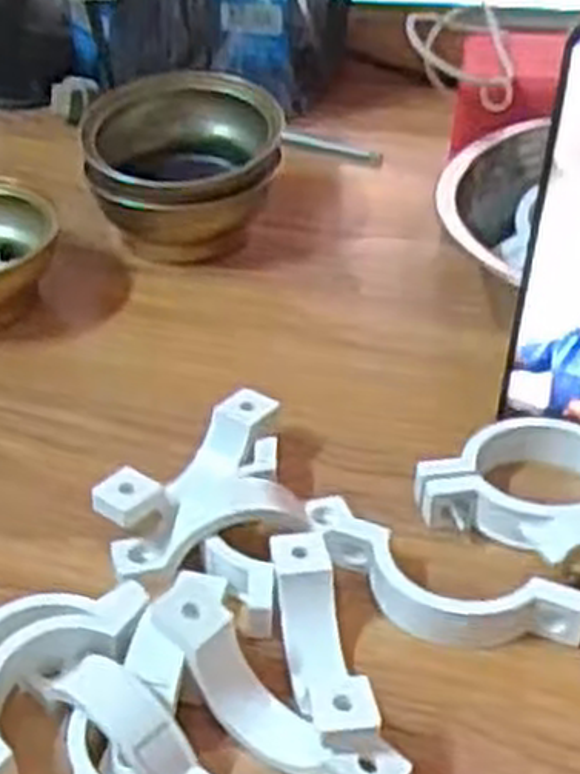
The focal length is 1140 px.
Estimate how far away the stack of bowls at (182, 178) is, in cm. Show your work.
Opposite edges: (80, 147), (283, 147)
Physical size: about 10.3 cm
Size in the image = 283 - 80 = 203 px
Depth = focal length * physical size / size in the image = 1140 * 10.3 / 203 = 57.8 cm
